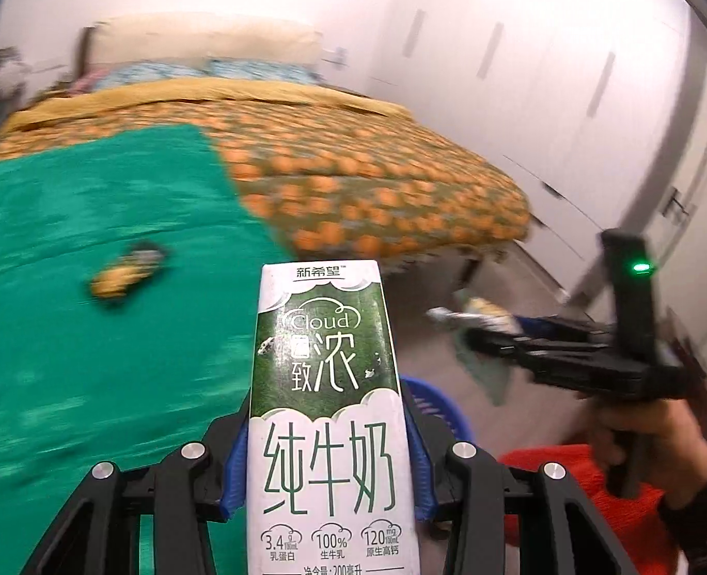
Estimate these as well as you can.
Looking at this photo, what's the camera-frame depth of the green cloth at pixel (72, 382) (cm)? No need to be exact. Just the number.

16

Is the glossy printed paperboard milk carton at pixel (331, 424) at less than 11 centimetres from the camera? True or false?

True.

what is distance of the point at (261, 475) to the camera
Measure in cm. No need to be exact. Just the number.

7

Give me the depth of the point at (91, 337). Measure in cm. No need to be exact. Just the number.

19

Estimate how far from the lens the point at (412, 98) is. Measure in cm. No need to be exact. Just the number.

218

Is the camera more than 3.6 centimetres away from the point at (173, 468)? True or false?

True.

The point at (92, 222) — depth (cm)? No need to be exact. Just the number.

29

